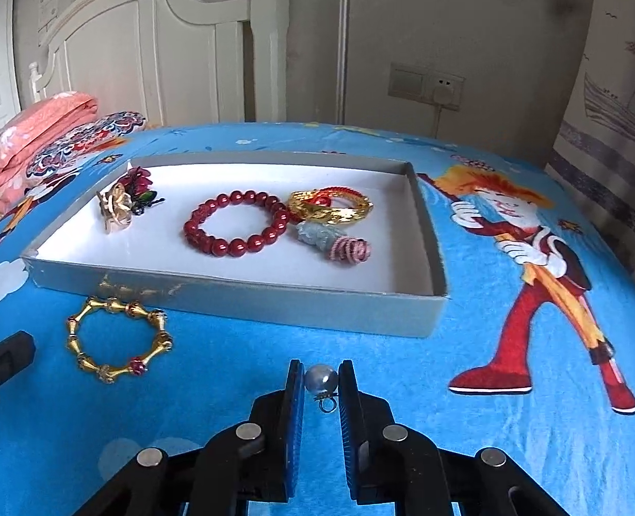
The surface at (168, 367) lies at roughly 141mm from the camera.
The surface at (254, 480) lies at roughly 57mm from the camera.
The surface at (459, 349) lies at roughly 154mm from the camera.
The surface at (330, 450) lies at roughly 113mm from the camera.
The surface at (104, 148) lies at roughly 429mm from the camera.
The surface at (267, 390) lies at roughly 135mm from the camera.
